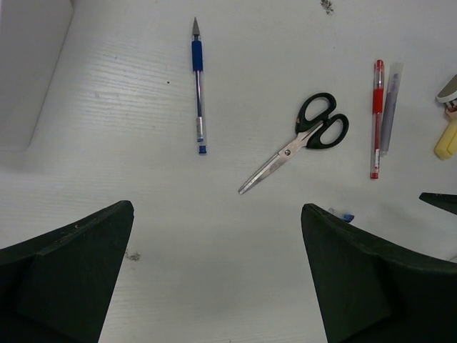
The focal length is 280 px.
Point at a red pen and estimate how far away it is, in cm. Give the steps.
Position in the image: (378, 89)
Endpoints: (373, 179), (380, 60)
Size in pixels = √((380 - 373)² + (179 - 60)²) = 119 px
Real size ≈ 14.8 cm
Depth = focal length × real size / size in pixels = 280 × 14.8 / 119 = 34.8 cm
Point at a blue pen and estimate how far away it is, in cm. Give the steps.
Position in the image: (197, 53)
Endpoints: (195, 18), (202, 153)
Size in pixels = √((202 - 195)² + (153 - 18)²) = 135 px
Real size ≈ 13.8 cm
Depth = focal length × real size / size in pixels = 280 × 13.8 / 135 = 28.6 cm
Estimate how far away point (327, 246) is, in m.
0.111
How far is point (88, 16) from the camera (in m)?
0.255
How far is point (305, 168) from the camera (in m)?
0.327
